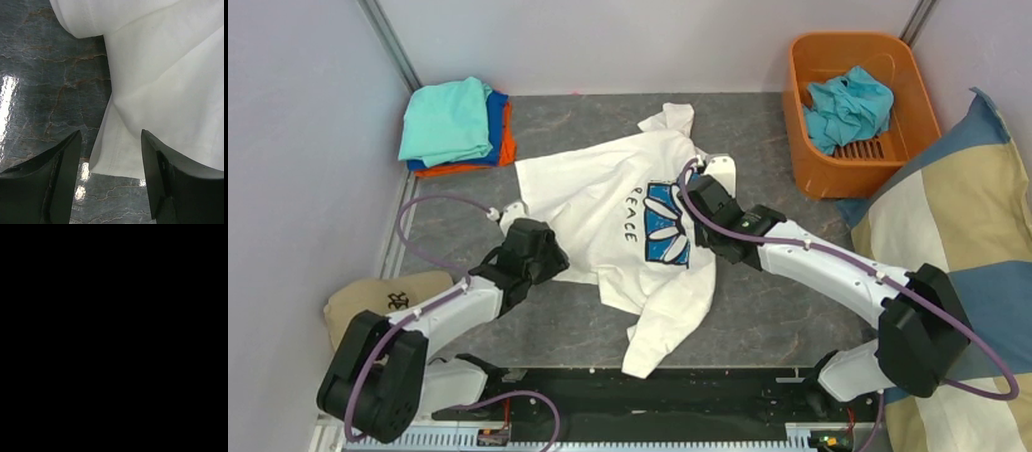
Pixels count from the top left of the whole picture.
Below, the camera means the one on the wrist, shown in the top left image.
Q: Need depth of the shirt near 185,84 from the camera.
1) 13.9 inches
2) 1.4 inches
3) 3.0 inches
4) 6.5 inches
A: 4) 6.5 inches
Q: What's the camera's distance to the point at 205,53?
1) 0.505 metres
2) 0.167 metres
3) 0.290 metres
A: 2) 0.167 metres
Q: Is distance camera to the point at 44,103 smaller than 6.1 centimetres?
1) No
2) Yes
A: 1) No
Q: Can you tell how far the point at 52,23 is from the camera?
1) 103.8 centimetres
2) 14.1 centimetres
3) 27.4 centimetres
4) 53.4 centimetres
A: 2) 14.1 centimetres
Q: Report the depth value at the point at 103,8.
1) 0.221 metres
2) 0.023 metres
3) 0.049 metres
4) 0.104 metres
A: 4) 0.104 metres
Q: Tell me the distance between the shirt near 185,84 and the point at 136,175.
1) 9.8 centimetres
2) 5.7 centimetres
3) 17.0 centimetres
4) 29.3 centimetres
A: 1) 9.8 centimetres
